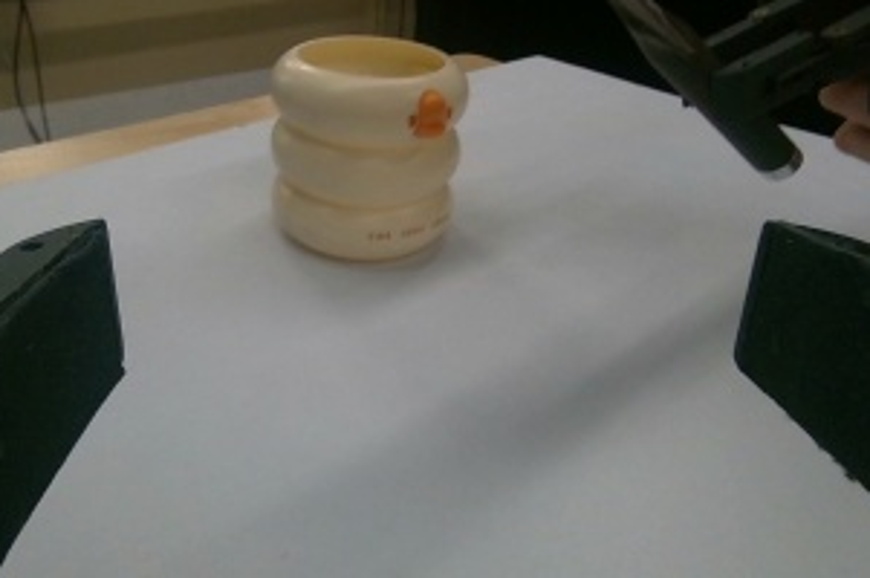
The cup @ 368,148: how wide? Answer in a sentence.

The span of the cup @ 368,148 from edge to edge is 9.6 cm.

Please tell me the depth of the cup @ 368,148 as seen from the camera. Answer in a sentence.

The estimated depth of the cup @ 368,148 from the camera is 30.3 cm.

